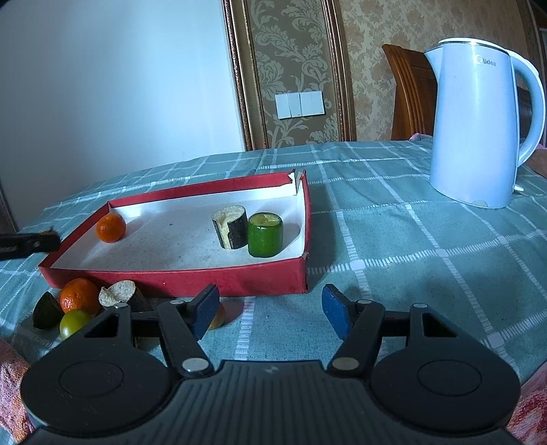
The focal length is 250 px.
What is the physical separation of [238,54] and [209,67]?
146 millimetres

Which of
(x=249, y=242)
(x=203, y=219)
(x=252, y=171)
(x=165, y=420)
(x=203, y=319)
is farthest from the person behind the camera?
(x=252, y=171)

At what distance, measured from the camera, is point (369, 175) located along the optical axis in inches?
15.75

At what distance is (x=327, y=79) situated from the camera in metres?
0.811

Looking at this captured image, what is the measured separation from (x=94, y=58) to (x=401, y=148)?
1.127 metres

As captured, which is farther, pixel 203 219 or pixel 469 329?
pixel 203 219

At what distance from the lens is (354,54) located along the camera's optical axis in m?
0.823

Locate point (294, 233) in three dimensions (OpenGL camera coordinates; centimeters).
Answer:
(2.4, -0.6, -26.7)

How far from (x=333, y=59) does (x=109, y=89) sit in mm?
862

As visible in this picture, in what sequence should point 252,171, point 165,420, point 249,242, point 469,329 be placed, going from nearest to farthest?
point 165,420, point 469,329, point 249,242, point 252,171

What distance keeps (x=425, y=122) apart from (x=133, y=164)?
3.971 feet

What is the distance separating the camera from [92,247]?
0.308 m

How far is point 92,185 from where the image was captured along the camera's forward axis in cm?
70.3

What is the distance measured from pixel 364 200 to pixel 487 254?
0.176 metres

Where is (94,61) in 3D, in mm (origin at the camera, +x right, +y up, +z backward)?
(-696, 657, -662)

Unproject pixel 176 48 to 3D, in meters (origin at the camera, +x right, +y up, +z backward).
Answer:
(-0.350, 0.662, -0.728)

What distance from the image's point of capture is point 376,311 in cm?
8.2

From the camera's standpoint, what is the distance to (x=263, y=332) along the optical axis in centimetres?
16.8

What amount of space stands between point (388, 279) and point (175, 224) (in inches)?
10.52

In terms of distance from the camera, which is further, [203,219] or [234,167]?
[234,167]

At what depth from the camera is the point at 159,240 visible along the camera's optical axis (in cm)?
29.6

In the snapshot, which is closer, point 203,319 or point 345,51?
point 203,319

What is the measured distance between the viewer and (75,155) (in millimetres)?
814
